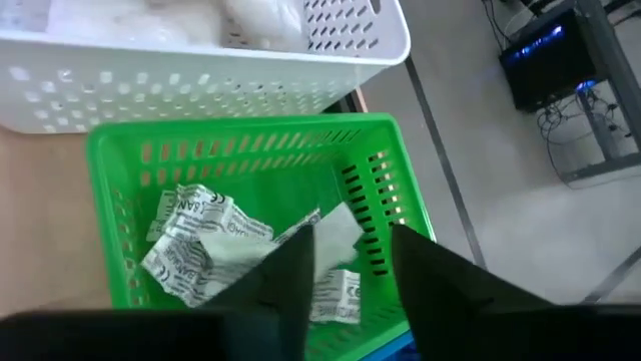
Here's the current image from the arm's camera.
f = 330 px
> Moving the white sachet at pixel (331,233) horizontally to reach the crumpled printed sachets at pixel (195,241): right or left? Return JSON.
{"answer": "left"}
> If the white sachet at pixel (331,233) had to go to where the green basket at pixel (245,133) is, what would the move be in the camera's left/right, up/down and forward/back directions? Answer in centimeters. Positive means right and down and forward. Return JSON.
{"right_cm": -3.9, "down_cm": -5.0, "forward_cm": -3.3}
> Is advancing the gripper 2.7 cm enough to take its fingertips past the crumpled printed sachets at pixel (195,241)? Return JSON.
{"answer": false}
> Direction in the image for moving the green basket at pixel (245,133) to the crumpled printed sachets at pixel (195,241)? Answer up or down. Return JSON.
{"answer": "down"}
